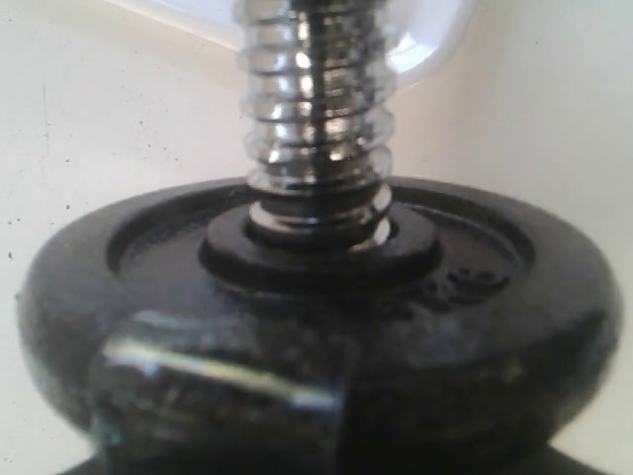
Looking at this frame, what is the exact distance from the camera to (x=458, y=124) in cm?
17.6

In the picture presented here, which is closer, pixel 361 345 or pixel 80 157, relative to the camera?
pixel 361 345

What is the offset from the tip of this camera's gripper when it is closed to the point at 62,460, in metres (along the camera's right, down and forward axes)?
(-0.105, 0.069, 0.082)

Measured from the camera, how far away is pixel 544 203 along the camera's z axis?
175 millimetres

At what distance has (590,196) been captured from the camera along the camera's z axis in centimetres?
17.3

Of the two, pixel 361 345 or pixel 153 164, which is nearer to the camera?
pixel 361 345

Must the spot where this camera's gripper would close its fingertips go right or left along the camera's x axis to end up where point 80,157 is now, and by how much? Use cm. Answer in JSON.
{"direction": "left", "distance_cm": 9.5}

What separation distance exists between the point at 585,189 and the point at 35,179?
210mm

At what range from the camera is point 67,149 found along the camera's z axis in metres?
0.196

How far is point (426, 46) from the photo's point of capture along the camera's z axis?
17.2 cm

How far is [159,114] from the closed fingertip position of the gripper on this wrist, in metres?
0.119

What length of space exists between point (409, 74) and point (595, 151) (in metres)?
0.070

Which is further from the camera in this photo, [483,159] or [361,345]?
[483,159]

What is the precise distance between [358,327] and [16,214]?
0.171m

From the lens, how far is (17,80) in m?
0.197

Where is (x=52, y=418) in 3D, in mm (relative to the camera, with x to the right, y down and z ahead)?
(-107, 83, 202)

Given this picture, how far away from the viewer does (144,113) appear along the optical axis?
192mm

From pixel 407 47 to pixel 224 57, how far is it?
0.069m

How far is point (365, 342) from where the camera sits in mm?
87

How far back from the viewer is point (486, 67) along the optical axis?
174 mm

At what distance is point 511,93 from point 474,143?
0.071 ft

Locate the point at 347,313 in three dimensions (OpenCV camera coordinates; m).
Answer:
(0.006, 0.019, 0.093)

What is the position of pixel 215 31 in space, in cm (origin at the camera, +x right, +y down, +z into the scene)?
(-3.8, -7.0, 18.5)

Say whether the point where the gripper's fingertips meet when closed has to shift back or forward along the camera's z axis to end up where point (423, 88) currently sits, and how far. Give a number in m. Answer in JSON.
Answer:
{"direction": "forward", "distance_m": 0.055}

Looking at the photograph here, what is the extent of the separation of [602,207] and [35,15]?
0.745 feet
